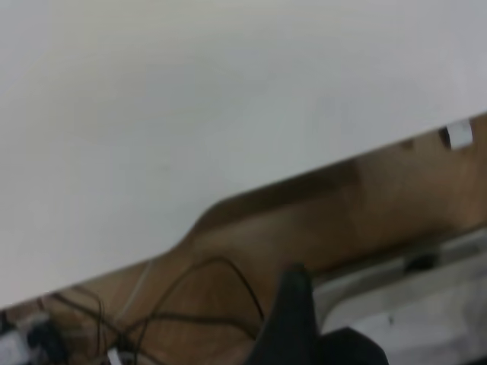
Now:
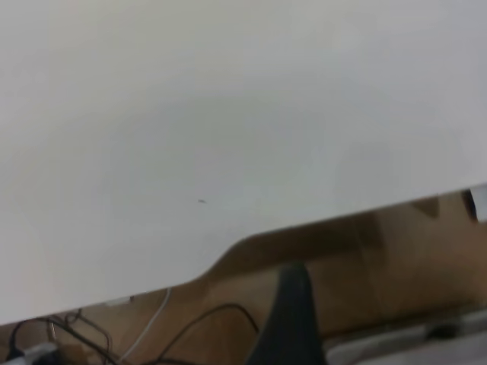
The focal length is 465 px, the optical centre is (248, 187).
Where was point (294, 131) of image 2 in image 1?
[256, 81]
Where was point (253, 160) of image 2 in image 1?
[216, 117]
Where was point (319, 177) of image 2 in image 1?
[288, 128]
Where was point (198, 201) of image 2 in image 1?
[164, 167]
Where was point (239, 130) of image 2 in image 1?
[198, 86]
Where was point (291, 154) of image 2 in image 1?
[256, 106]
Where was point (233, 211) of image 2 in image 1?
[202, 173]
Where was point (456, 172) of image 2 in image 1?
[427, 106]
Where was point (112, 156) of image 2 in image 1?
[65, 129]
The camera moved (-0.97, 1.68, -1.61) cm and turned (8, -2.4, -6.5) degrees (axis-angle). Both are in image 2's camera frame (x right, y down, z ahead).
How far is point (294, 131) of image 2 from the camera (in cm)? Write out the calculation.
In image 1: (256, 81)
Lens distortion: small
Corrected for the turn = (256, 81) rotated by (-8, 2.4, 6.5) degrees = (283, 150)
Parallax in y = 150 - 131 = 19 px
Pixels from centre = 150 - 187 = -37 px
Depth = (focal length * move down - pixels from centre * move ahead) / parallax = (465 * 1.68 - (-37) * (-1.61)) / 19 = (781.2 - 59.57) / 19 = 721.63 / 19 = 38.0 cm
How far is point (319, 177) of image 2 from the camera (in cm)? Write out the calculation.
In image 1: (288, 128)
Lens distortion: small
Corrected for the turn = (288, 128) rotated by (-8, 2.4, 6.5) degrees = (310, 199)
Parallax in y = 199 - 177 = 22 px
Pixels from centre = 199 - 187 = 12 px
Depth = (focal length * move down - pixels from centre * move ahead) / parallax = (465 * 1.68 - 12 * (-1.61)) / 22 = (781.2 - (-19.32)) / 22 = 800.52 / 22 = 36.4 cm
